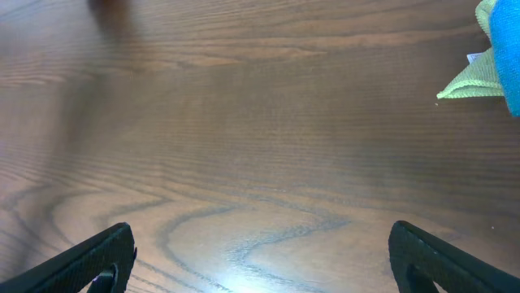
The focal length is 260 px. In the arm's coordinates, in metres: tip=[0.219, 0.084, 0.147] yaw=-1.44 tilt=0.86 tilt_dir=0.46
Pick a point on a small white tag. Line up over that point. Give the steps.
Small white tag: pixel (472, 56)
Where the gripper would land: (321, 245)
Gap right in the image: about 0.149 m
Gap up in the image: about 0.160 m
Image right, in the arm's axes = (cos(yaw), sin(yaw)) = (cos(-1.44), sin(-1.44)) = (0.130, -0.991)
Image up, in the arm's axes = (-sin(yaw), cos(yaw)) = (0.991, 0.130)
Move = gap right * image right + gap up * image up = 0.149 * (0.130, -0.991) + 0.160 * (0.991, 0.130) = (0.178, -0.127) m
Goal = tip + move = (0.219, 0.084) + (0.178, -0.127) = (0.397, -0.043) m
Length of the move = sqrt(0.178^2 + (-0.127)^2) = 0.219 m
Lined up to begin with (within 0.02 m)? 0.219 >= 0.02, so no
